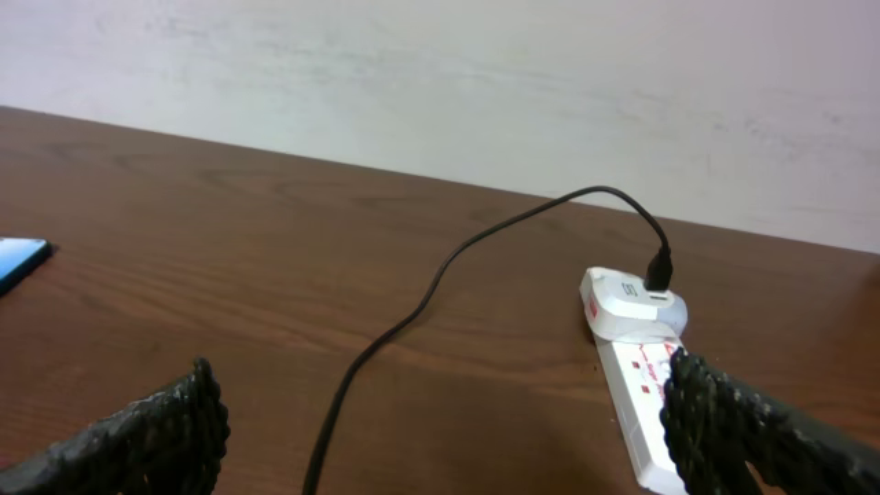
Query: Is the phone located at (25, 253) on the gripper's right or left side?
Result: left
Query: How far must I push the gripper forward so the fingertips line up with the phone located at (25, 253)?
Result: 9.8 in
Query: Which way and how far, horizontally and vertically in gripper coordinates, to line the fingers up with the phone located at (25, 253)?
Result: left 13.2 in, down 3.3 in
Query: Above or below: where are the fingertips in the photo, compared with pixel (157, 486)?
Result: above
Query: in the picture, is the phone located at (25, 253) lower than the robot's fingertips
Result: no
